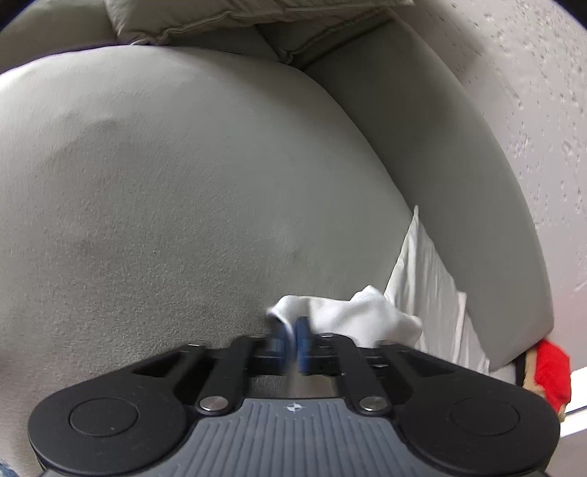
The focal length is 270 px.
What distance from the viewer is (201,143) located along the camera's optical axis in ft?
0.61

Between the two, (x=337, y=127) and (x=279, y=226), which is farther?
(x=337, y=127)

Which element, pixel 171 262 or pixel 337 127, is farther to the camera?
pixel 337 127

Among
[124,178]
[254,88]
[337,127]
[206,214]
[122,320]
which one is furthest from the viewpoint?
[337,127]

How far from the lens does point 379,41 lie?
1.345 ft

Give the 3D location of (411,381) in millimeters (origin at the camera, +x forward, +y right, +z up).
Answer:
(65, 32, -35)

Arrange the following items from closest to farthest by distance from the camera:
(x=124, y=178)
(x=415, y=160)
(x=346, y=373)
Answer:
(x=346, y=373), (x=124, y=178), (x=415, y=160)

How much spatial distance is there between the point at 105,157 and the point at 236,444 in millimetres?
160

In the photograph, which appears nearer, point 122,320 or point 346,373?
point 346,373

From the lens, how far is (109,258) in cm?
11.0

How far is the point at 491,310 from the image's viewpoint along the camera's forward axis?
506mm

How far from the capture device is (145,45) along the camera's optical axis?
185 millimetres

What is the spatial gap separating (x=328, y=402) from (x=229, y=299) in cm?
10.4

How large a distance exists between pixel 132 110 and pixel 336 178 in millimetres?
233

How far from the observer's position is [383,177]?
42.4cm

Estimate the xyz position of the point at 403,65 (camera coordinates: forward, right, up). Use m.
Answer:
(0.416, 0.215, 0.386)

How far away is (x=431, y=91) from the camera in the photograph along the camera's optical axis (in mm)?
419

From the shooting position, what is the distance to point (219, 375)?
2.74 inches

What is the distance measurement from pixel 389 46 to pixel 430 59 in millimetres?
90

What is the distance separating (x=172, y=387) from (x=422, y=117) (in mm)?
563

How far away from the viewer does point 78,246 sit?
100 mm

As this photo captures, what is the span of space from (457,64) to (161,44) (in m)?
0.63

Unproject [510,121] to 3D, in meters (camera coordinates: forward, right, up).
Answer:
(0.435, 0.510, 0.323)
